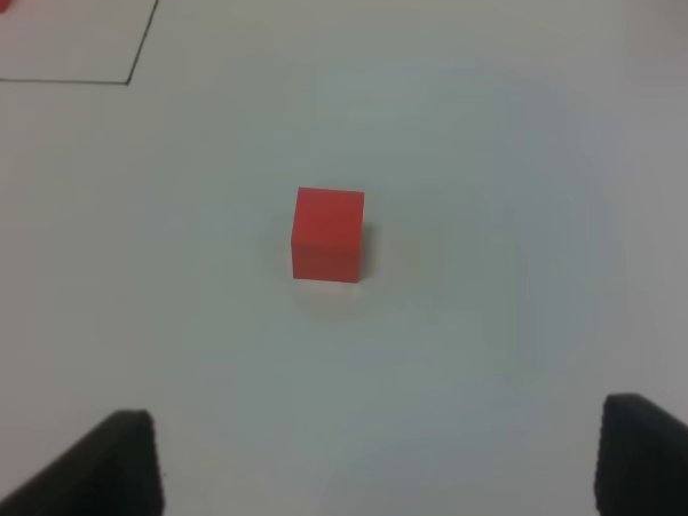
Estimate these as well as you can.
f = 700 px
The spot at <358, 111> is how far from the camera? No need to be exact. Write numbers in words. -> Fifty-one centimetres.
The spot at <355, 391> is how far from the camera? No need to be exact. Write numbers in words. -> Thirty-seven centimetres.
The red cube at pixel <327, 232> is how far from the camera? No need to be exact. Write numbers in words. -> Thirty-nine centimetres.
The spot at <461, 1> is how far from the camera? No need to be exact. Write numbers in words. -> Sixty centimetres.
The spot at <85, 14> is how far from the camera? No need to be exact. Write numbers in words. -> Fifty-seven centimetres.
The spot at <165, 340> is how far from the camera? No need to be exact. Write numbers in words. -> Thirty-nine centimetres.
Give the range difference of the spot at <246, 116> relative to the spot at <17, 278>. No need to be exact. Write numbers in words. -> Nine centimetres.
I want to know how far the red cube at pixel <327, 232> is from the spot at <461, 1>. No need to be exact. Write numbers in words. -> Thirty-one centimetres.
